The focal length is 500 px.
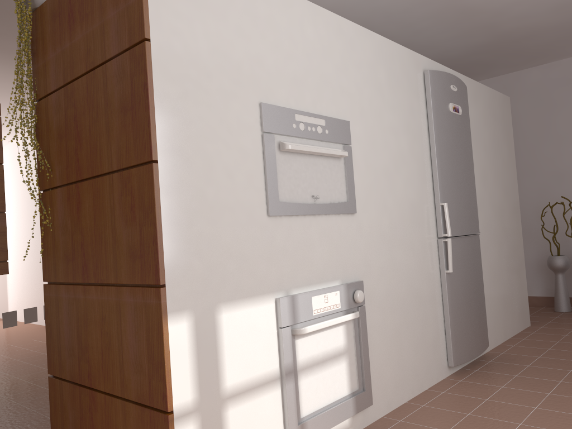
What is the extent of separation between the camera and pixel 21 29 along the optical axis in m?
2.16

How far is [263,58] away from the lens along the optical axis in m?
2.02

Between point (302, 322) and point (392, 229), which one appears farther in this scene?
point (392, 229)

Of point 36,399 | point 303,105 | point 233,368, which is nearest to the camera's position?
point 233,368

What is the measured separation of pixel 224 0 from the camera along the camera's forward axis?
1885 mm

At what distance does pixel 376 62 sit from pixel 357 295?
1269 millimetres

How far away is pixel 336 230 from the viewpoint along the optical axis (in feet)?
7.54

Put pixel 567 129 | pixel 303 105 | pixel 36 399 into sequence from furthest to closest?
pixel 567 129, pixel 36 399, pixel 303 105

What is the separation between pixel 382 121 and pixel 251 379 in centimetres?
155

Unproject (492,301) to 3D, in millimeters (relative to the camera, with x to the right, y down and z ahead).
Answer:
(1534, 644, 3672)

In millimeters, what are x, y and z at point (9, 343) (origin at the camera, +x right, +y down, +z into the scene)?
(-2924, 1363, 5243)

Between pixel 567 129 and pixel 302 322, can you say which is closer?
pixel 302 322

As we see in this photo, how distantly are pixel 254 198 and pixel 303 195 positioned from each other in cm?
28

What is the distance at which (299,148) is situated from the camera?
206 centimetres

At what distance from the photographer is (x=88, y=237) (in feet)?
6.19

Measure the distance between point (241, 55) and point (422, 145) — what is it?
59.2 inches

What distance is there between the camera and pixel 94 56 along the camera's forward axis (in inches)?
72.0

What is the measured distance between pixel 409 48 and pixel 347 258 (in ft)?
9.04

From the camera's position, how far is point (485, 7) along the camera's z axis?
365 centimetres

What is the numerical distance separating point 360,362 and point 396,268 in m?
0.58

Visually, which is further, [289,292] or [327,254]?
[327,254]

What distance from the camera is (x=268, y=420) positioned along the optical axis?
6.16 feet

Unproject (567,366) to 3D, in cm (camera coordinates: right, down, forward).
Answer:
(173, 94, 305)
